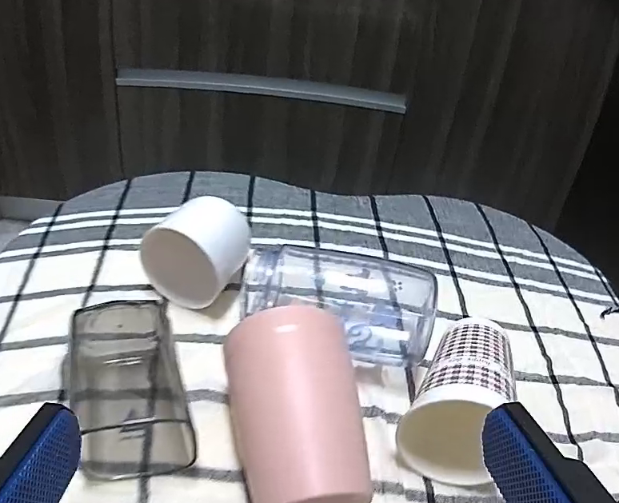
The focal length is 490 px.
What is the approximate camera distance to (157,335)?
0.312 meters

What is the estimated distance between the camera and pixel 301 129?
98.2 centimetres

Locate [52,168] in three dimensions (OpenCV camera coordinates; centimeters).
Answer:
(-61.0, -20.3, 105.2)

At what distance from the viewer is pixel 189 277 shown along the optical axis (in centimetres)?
33.9

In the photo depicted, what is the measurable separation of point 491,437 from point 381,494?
181 mm

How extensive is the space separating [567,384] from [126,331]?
0.329 meters

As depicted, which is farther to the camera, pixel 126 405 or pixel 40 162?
pixel 40 162

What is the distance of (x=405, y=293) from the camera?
1.007 ft

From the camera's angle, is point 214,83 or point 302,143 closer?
point 214,83

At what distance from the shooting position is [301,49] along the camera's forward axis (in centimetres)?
88.1

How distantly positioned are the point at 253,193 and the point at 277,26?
1.686 ft

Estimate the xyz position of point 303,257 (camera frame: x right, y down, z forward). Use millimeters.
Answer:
(-4, 4, 320)

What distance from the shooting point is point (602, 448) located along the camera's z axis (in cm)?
29.0

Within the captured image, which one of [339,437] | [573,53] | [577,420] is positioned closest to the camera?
[339,437]

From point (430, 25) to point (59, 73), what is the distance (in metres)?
0.760

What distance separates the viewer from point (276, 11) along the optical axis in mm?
836

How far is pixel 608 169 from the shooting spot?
0.839 m
